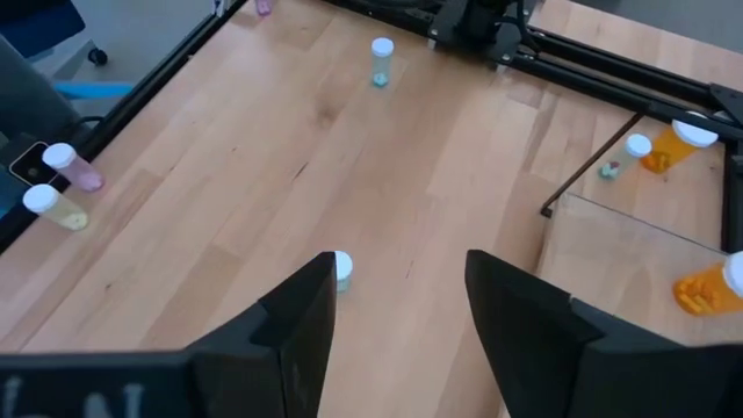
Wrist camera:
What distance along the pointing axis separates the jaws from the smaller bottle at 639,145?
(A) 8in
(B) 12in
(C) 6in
B
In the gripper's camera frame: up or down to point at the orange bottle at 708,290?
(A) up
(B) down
B
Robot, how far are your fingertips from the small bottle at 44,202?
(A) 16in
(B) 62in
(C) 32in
A
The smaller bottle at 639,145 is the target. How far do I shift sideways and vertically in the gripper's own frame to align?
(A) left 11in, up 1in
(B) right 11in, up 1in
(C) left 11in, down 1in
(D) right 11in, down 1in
D
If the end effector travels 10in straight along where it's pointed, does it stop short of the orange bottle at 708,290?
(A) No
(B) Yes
A
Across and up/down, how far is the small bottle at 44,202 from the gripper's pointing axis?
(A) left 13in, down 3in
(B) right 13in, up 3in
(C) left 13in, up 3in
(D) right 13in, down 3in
A
